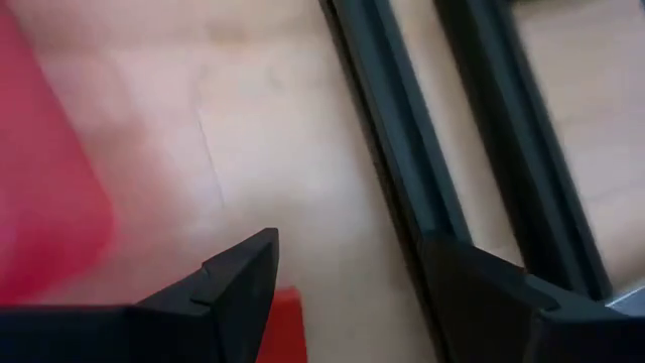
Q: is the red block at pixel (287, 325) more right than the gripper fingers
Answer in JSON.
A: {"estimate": false}
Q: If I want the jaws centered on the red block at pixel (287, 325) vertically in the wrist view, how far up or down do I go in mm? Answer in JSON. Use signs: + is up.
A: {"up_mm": -35}
